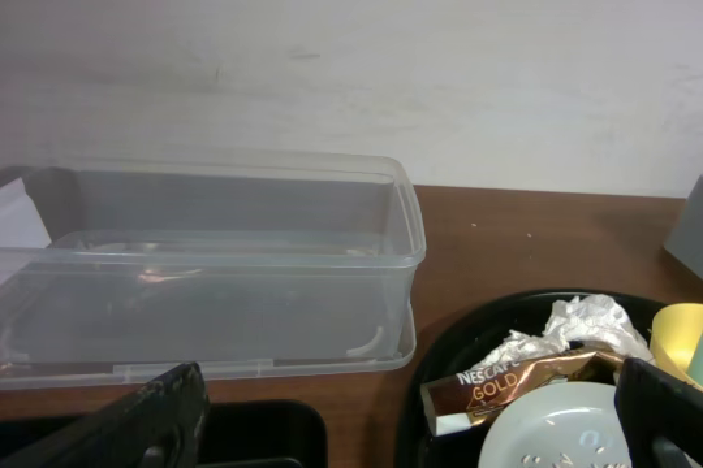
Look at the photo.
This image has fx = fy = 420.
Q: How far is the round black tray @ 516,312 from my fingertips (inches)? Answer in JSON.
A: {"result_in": 12.3}
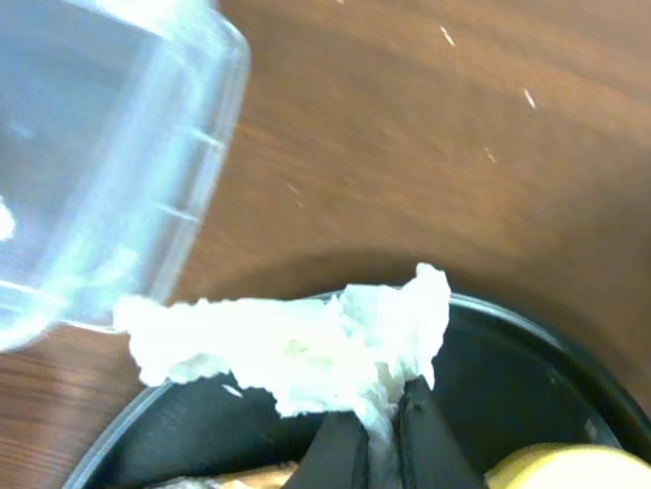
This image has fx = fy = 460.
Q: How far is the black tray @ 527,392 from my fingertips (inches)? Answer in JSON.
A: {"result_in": 8.2}
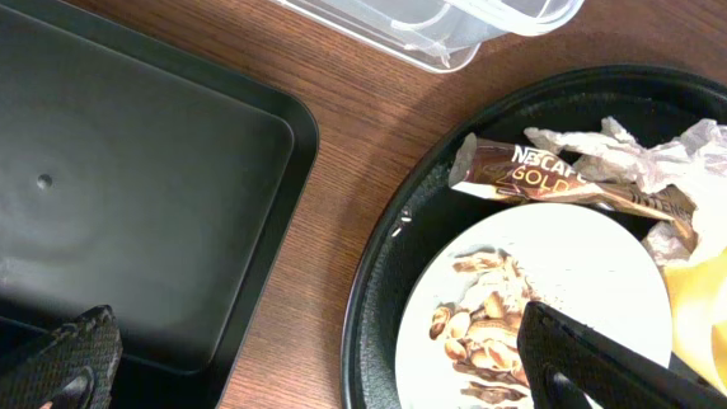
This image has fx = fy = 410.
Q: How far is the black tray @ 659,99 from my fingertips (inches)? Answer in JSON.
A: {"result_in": 12.2}
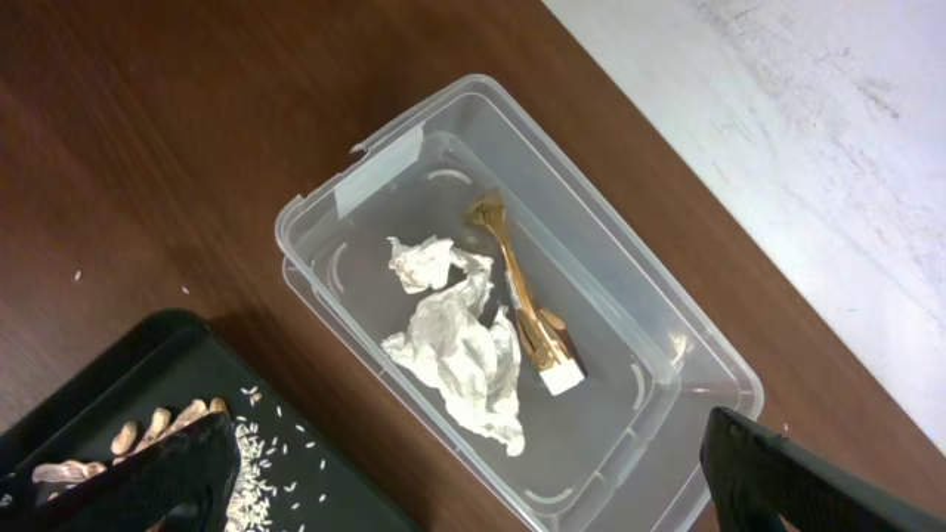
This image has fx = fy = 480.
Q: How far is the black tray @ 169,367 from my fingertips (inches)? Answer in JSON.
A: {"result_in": 12.7}
